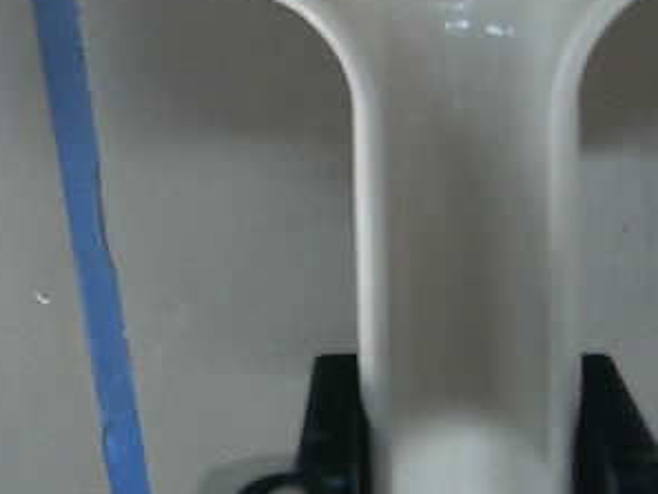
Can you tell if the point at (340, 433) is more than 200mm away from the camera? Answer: no
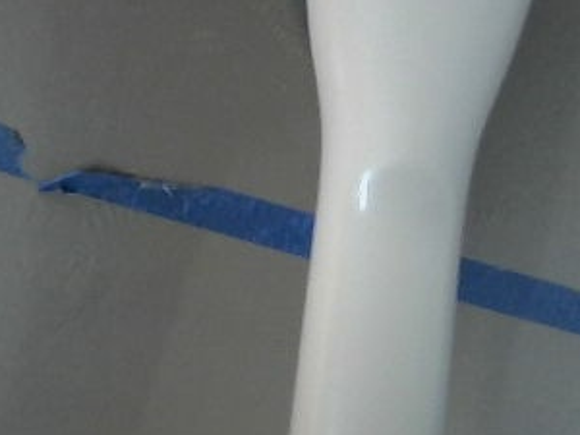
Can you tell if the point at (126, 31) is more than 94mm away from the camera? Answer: yes
